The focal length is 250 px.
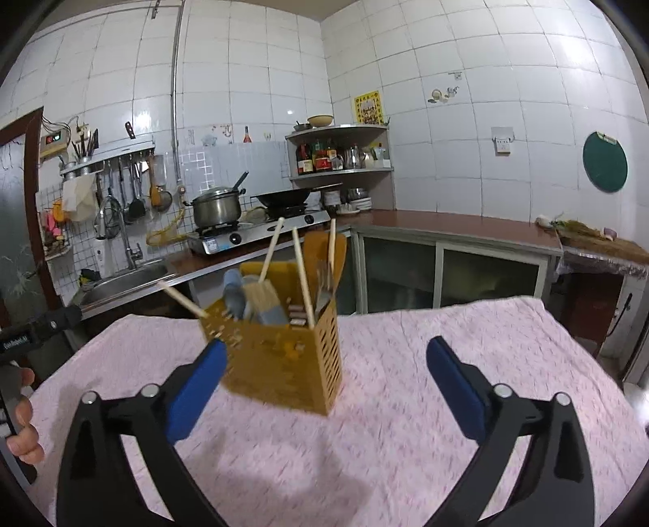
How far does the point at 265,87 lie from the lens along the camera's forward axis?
4.702 ft

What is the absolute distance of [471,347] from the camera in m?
0.324

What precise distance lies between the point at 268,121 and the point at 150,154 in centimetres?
85.6

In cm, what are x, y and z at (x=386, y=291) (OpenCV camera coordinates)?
(35.5, 14.7, 141.2)

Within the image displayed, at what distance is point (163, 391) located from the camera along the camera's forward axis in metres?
0.064

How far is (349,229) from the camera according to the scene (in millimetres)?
1390

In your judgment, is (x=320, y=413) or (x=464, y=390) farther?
(x=320, y=413)

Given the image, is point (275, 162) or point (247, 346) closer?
point (247, 346)

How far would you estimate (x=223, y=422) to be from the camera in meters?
0.248

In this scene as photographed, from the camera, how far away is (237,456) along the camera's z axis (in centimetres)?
20.1

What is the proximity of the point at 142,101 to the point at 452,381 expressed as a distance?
1.717 metres

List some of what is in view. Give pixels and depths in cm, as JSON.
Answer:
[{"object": "corner shelf", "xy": [341, 150], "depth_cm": 175.9}, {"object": "blue spoon", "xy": [234, 294], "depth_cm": 31.4}, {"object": "fork", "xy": [325, 290], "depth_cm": 27.3}, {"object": "yellow utensil caddy", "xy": [284, 357], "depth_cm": 24.2}, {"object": "brush", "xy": [264, 304], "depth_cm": 26.9}]

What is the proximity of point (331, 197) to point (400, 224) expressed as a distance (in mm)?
748

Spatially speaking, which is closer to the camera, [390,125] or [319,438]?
[319,438]

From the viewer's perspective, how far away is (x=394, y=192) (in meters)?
1.744

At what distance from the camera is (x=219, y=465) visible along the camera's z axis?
18.6 centimetres

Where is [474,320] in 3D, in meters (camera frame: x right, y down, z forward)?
(0.269, 0.097, 0.386)

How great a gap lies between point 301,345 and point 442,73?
5.871ft
